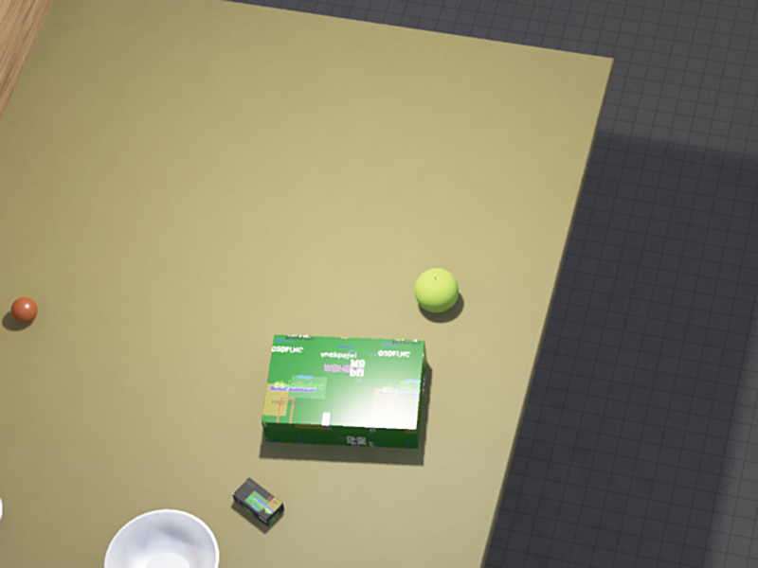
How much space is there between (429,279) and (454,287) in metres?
0.040

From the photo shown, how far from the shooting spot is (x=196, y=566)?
3.067 m

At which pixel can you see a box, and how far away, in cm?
(345, 391), 314.8 cm

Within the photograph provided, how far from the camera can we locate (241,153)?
3495 mm

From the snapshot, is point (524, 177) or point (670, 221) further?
point (670, 221)

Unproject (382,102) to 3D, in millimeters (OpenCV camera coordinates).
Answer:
(6, -306, 3531)

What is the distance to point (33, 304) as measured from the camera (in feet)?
10.883

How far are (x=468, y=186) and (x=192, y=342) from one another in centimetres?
52.0

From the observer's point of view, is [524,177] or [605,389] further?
[605,389]

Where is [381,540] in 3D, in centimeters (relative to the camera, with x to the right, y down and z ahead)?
(0.3, 37.6, 307.3)

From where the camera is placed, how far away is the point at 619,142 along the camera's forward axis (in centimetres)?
439.9

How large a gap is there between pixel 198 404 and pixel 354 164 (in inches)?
20.06

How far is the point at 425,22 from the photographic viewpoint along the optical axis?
462.7cm

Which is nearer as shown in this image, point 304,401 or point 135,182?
point 304,401

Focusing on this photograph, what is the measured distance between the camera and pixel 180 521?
307.7 centimetres

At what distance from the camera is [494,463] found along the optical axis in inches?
123.17

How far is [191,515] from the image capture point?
306.6cm

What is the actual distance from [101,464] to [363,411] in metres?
0.410
